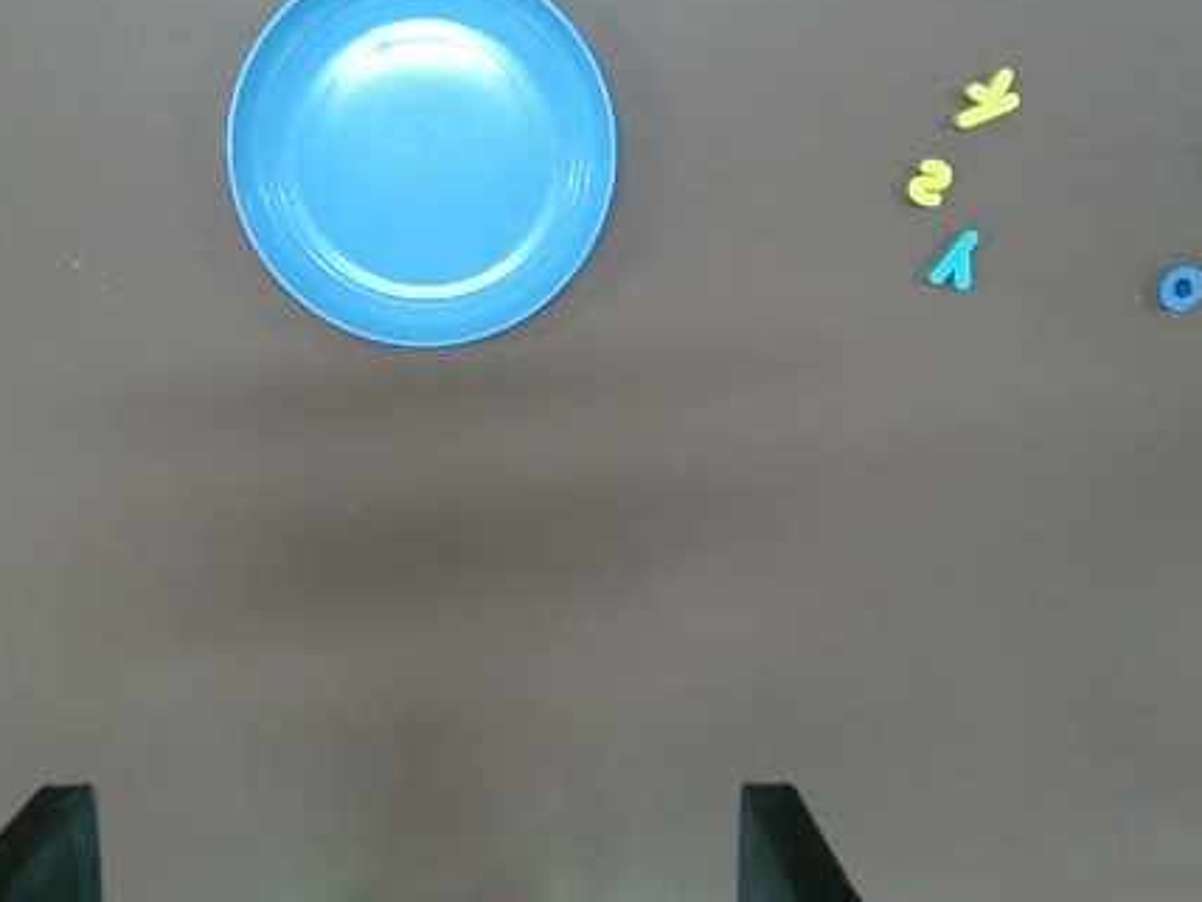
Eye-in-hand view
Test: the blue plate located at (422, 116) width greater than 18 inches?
no

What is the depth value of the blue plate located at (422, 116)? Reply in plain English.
Looks like 22.3 inches.

